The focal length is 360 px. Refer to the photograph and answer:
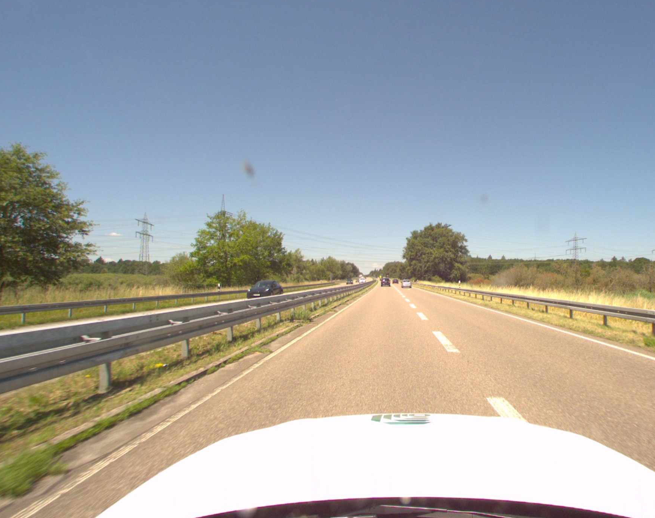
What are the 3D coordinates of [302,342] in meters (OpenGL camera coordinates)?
(-0.55, -2.04, -9.20)

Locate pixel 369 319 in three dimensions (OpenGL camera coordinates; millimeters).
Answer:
(1696, -2293, -13822)

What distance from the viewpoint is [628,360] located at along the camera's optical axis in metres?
5.59

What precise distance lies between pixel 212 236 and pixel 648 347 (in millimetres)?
57989

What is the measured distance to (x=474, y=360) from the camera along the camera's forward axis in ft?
20.4

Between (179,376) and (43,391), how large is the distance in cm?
156

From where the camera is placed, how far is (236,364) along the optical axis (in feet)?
23.2

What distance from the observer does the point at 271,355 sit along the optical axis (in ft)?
25.4

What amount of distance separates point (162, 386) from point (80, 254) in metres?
24.3

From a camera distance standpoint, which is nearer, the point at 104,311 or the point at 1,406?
the point at 1,406

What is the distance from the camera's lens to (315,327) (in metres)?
11.9

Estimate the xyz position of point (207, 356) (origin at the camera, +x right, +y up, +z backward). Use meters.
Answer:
(-2.21, -1.86, -7.47)

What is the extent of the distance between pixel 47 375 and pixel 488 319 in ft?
39.0

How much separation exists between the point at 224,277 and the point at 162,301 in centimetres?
3011

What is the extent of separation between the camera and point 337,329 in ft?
37.4

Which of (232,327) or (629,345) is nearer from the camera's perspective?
(629,345)

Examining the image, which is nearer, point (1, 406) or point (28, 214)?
point (1, 406)

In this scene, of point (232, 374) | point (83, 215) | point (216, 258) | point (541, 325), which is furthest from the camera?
point (216, 258)

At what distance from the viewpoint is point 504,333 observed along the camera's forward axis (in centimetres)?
910

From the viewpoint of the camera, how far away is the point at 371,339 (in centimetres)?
907

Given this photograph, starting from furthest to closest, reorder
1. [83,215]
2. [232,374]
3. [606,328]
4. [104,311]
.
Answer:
1. [83,215]
2. [104,311]
3. [606,328]
4. [232,374]

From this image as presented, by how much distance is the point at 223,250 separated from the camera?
55.7m

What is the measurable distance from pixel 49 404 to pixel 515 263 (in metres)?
54.7
